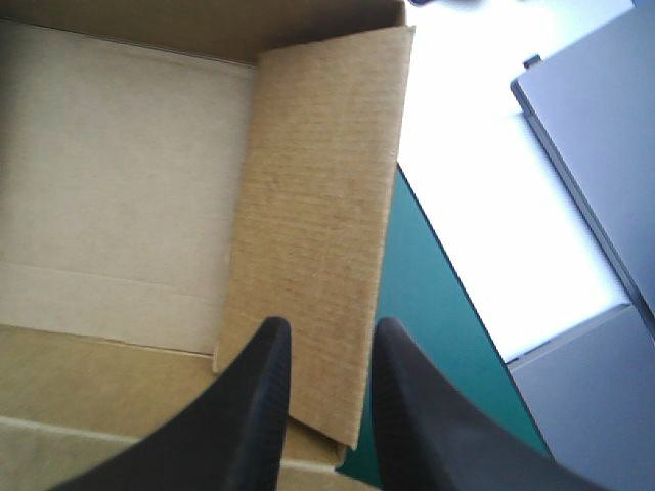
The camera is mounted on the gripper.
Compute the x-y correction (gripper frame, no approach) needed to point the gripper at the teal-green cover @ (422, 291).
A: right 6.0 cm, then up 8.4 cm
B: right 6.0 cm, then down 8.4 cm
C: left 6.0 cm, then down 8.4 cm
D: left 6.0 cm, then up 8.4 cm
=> B
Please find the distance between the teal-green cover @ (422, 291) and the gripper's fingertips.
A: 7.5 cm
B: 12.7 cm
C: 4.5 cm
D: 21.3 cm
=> D
